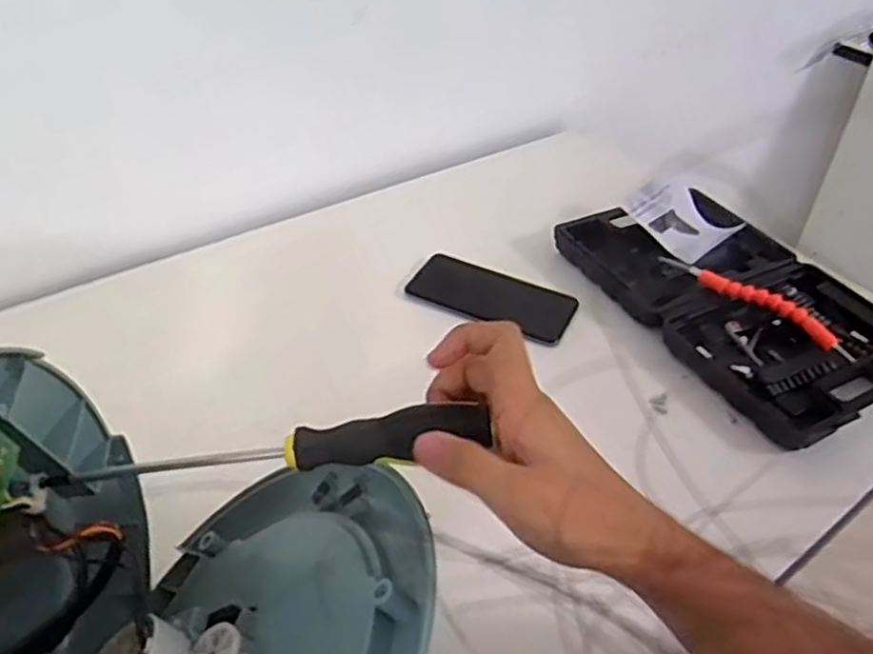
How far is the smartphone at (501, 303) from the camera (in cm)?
72.9
